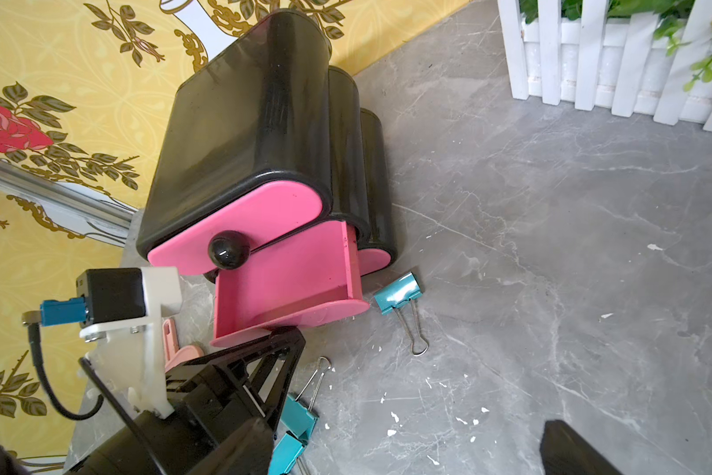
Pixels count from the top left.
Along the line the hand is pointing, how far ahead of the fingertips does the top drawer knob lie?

approx. 16.0 centimeters

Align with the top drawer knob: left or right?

left

